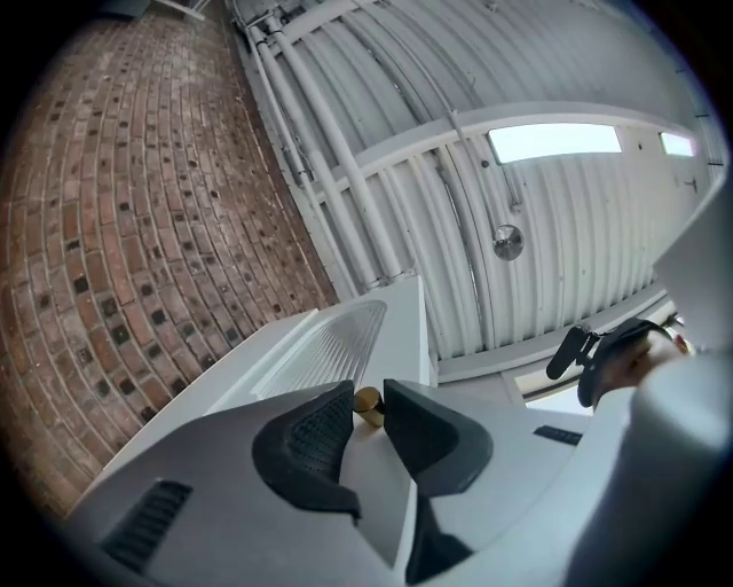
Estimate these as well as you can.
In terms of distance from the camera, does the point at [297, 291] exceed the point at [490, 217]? no
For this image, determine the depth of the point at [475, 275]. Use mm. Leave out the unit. 1240
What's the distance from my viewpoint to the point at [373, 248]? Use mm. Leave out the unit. 1084
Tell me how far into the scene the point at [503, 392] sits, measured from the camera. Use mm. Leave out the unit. 1098
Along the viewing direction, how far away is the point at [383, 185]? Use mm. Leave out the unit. 1166
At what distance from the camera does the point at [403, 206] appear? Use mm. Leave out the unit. 1187
